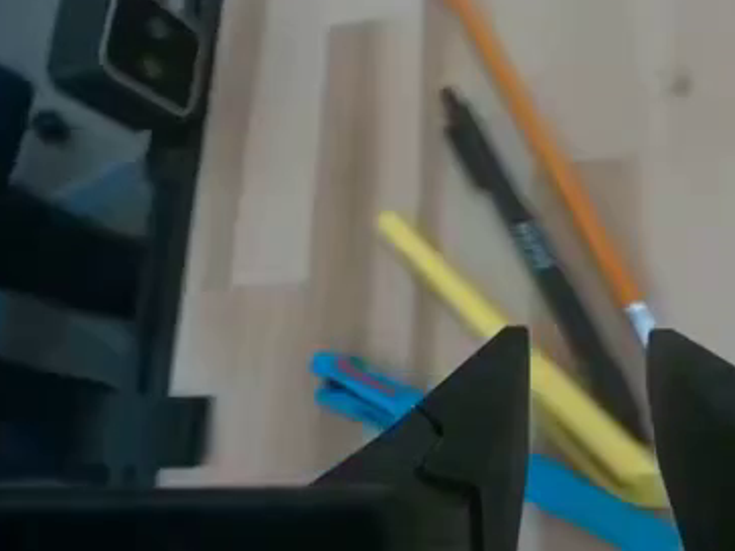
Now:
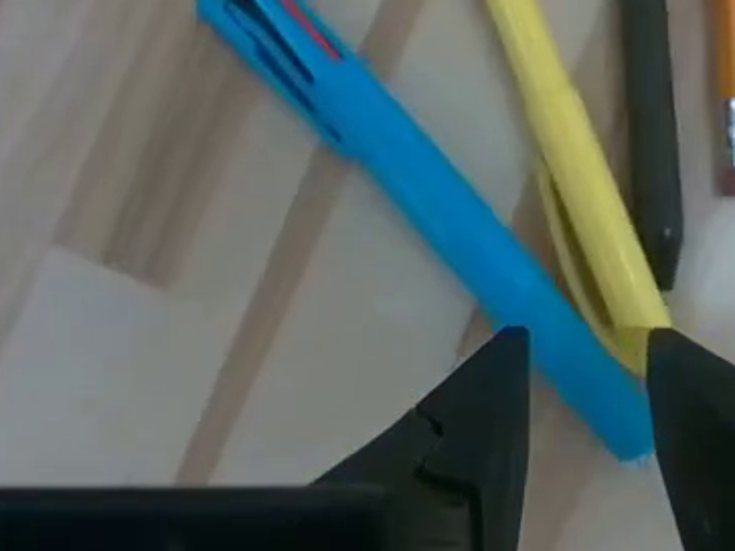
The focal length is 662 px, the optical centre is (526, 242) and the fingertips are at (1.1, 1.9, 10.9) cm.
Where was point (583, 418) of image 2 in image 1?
[614, 546]
